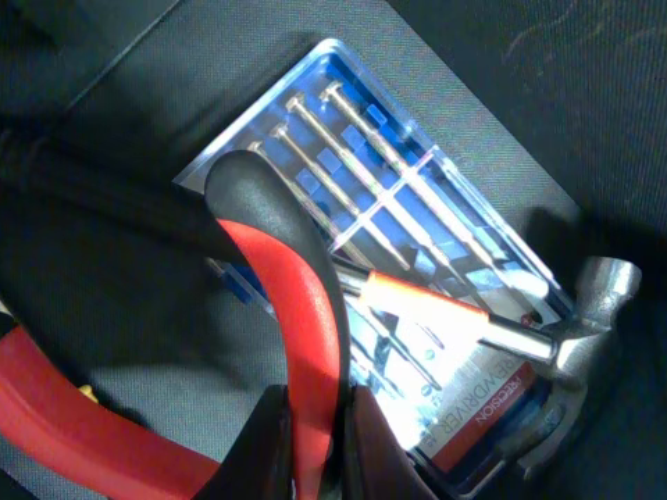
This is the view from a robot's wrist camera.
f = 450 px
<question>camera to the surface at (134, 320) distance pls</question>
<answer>around 14.0 centimeters</answer>
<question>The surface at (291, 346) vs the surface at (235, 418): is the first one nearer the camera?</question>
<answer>yes</answer>
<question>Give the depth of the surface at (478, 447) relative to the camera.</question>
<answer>around 14.8 centimeters</answer>
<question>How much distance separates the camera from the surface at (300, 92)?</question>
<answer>around 13.8 centimeters</answer>
